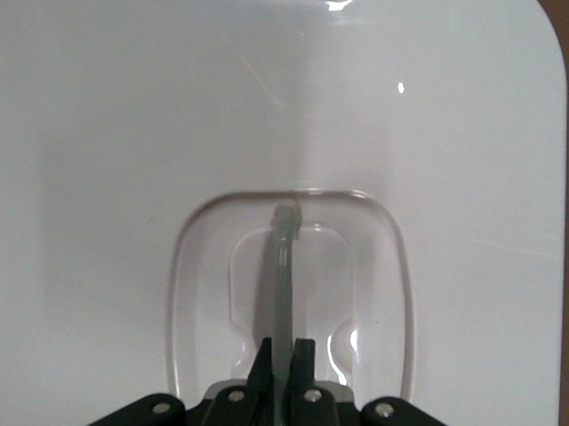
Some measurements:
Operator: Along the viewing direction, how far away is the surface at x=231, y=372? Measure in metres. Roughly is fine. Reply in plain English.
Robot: 0.17 m, roughly.
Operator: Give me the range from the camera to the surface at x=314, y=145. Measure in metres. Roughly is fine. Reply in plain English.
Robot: Approximately 0.17 m.
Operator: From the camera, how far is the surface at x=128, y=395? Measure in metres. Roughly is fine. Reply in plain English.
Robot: Depth: 0.17 m.
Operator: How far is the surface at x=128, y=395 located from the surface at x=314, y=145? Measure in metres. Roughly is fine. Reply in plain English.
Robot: Roughly 0.12 m in a straight line.
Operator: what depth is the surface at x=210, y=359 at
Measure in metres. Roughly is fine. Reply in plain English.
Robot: The surface at x=210, y=359 sits about 0.17 m away.
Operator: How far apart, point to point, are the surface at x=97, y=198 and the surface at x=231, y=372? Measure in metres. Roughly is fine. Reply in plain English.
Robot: Around 0.09 m, point to point.
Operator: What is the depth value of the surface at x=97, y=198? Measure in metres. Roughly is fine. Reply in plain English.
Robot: 0.17 m or so.
